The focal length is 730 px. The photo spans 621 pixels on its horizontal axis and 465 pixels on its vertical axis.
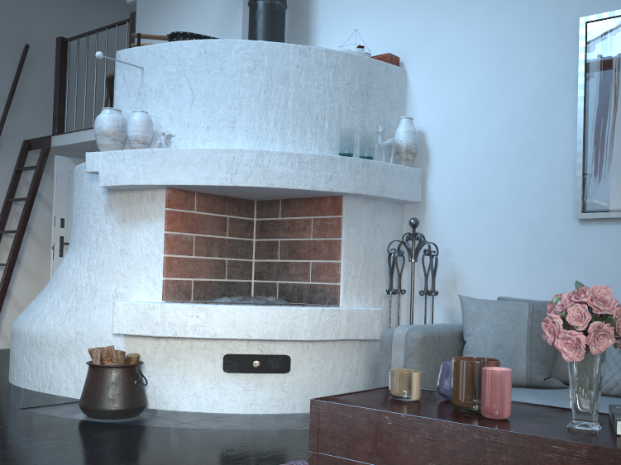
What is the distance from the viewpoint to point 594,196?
4160 millimetres

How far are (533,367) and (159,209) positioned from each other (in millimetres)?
2485

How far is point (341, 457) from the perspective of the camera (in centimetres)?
194

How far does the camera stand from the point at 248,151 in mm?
4438

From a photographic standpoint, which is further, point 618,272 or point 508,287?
point 508,287

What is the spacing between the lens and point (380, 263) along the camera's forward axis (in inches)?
191

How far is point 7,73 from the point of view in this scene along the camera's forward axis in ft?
26.1

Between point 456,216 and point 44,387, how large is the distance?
9.89ft

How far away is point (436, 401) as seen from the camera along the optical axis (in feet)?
6.66

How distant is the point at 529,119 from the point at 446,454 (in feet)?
10.5

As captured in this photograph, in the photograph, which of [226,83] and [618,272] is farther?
[226,83]

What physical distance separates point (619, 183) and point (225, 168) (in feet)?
7.48

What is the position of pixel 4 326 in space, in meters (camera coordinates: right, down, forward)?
(-3.23, 1.00, 7.86)

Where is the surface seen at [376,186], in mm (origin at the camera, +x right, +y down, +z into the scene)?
(422, -294, 4671)

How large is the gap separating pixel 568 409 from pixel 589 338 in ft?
1.38

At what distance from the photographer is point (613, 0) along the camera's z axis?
4211 millimetres

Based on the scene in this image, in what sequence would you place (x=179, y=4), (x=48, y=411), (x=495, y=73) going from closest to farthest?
1. (x=48, y=411)
2. (x=495, y=73)
3. (x=179, y=4)

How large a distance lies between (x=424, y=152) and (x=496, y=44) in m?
0.83

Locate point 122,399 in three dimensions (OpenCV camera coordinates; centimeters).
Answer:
(-106, 95, 416)

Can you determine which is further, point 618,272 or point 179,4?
point 179,4

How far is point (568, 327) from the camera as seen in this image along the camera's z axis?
1729mm

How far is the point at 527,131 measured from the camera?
4.50 m

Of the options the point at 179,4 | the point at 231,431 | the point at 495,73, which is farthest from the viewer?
the point at 179,4
